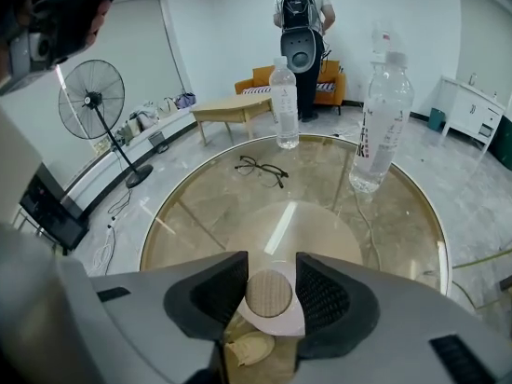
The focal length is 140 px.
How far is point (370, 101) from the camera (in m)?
0.15
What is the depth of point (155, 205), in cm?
98.1
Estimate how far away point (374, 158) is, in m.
0.19
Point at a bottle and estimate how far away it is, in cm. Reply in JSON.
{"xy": [282, 80], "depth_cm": 27.1}
